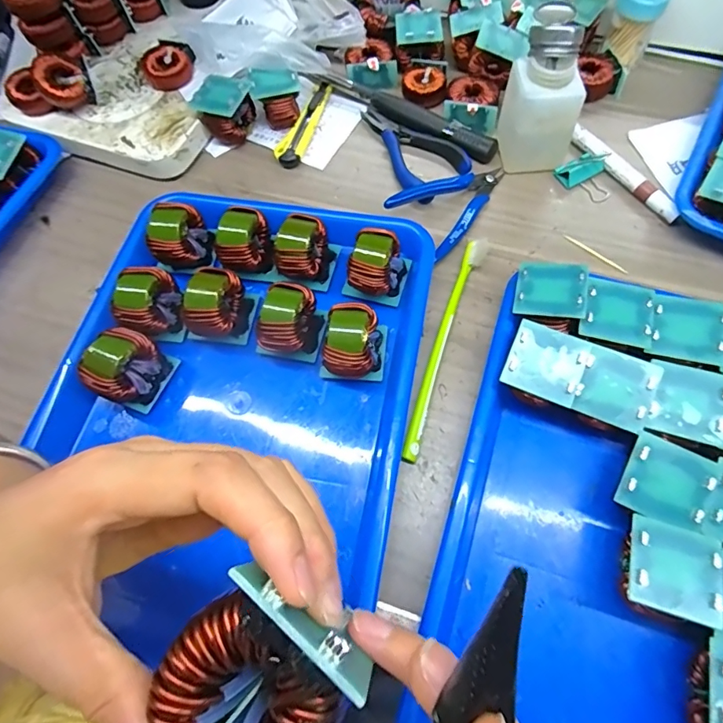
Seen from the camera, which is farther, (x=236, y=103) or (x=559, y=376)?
(x=236, y=103)

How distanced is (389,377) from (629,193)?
10.94 inches

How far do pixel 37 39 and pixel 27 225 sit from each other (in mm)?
183

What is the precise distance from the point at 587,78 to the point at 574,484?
38.8cm

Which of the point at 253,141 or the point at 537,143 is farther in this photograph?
the point at 253,141

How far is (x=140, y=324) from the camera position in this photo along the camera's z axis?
34.1cm

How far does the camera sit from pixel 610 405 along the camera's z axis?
281mm

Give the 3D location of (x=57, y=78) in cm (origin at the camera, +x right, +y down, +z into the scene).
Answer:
(-27.8, -26.1, 43.4)

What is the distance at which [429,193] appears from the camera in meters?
0.389

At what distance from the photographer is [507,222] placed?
398 mm

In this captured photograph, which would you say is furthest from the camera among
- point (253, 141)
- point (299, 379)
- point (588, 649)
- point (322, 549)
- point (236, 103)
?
point (253, 141)

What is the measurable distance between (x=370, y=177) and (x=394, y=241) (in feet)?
0.414

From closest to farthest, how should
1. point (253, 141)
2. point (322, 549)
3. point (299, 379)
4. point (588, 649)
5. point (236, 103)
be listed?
point (322, 549) → point (588, 649) → point (299, 379) → point (236, 103) → point (253, 141)

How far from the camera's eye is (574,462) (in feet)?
1.027

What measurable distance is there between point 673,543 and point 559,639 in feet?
0.288

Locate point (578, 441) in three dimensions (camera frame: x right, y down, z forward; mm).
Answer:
(152, 55, 316)

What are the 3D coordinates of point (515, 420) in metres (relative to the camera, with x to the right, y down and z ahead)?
(0.109, 0.040, 0.321)

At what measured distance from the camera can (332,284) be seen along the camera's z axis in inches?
14.96

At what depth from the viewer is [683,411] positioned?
0.892 ft

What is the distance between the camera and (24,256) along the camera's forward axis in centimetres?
42.4

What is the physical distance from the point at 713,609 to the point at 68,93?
0.623 metres

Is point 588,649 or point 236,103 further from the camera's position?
point 236,103

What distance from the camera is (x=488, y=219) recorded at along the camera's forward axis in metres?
0.401
